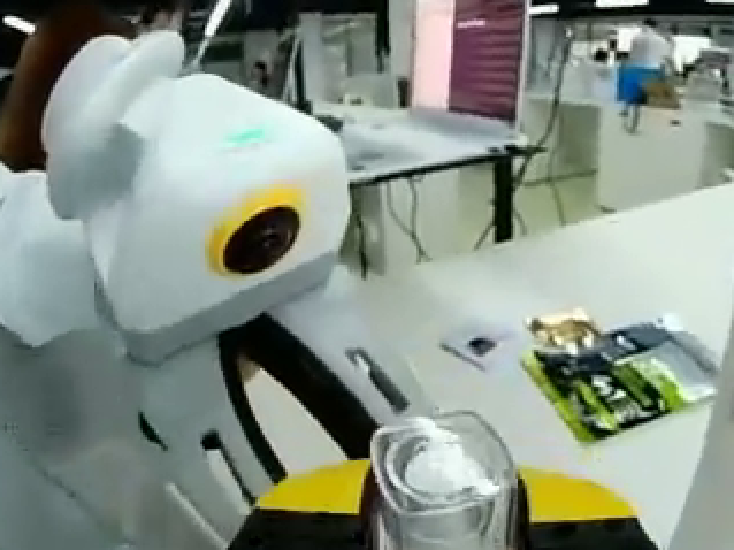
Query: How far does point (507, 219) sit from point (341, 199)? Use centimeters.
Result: Approximately 75.2 centimeters
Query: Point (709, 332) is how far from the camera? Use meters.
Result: Approximately 0.368 meters
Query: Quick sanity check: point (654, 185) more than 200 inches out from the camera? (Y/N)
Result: N
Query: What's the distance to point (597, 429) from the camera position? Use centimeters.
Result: Approximately 29.4 centimeters
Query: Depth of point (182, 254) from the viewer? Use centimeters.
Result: Approximately 11.0 centimeters
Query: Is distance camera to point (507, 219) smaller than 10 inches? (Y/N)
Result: N
